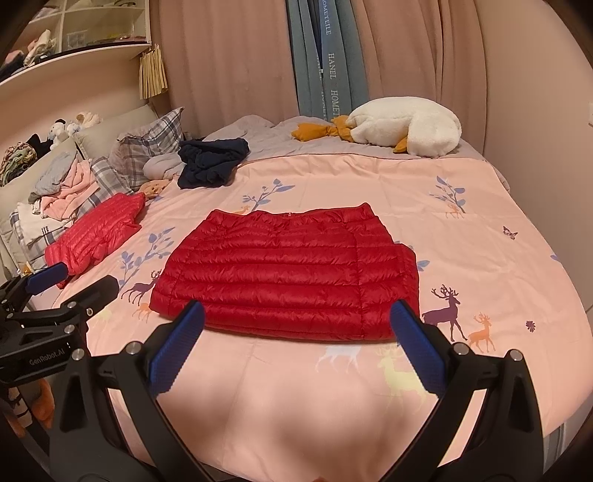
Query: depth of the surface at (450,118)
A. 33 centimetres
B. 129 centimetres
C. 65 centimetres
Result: C.
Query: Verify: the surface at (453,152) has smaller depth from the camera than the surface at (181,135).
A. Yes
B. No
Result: A.
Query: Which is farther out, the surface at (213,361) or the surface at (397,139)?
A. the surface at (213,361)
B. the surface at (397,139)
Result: B.
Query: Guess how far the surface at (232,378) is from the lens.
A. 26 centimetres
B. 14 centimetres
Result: A.
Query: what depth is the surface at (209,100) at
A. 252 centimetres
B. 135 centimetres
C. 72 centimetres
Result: B.
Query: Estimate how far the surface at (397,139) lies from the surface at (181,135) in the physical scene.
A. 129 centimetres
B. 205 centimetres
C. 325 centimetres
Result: A.
